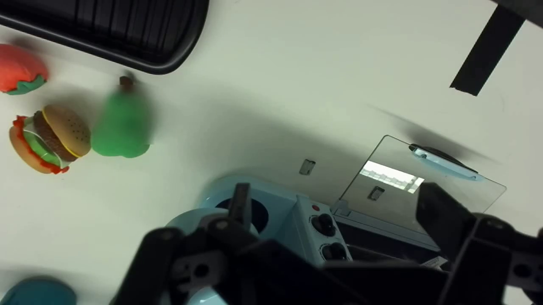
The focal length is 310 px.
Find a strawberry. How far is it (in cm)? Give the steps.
Pixel: (21, 67)
Endpoints: (24, 49), (24, 93)
Span in the image = 93 - 49 = 44 px
True span ≈ 4.8 cm
Depth = focal length · true span / span in the image = 310 · 4.8 / 44 = 33.8 cm
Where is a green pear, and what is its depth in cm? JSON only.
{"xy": [120, 127], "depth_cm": 36.2}
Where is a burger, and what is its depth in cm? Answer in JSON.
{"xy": [51, 137], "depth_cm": 35.6}
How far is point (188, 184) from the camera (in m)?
0.480
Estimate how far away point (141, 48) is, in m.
0.364
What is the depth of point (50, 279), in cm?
54.5
